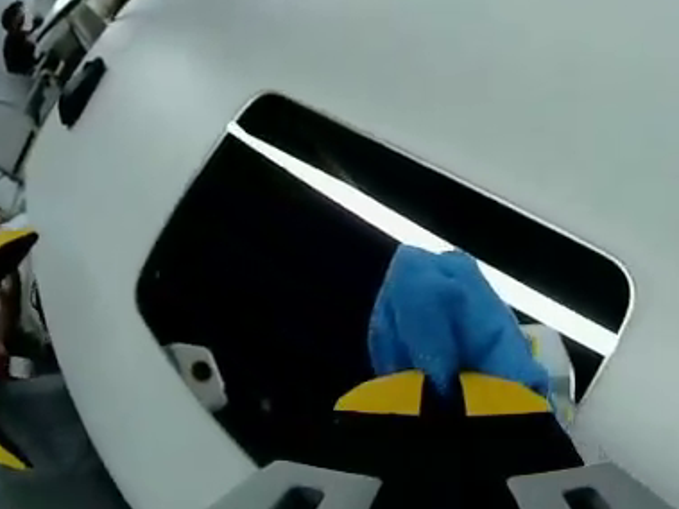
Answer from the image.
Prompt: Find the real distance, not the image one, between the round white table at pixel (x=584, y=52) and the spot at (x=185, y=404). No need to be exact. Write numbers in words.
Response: twenty-nine centimetres

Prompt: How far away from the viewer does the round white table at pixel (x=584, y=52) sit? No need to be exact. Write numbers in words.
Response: fourteen centimetres

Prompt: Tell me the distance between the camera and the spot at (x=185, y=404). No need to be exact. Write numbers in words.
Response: nineteen centimetres

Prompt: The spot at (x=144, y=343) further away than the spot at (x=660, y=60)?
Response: yes

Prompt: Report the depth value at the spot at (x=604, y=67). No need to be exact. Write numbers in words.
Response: thirteen centimetres

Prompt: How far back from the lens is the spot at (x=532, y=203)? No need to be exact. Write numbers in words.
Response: fourteen centimetres

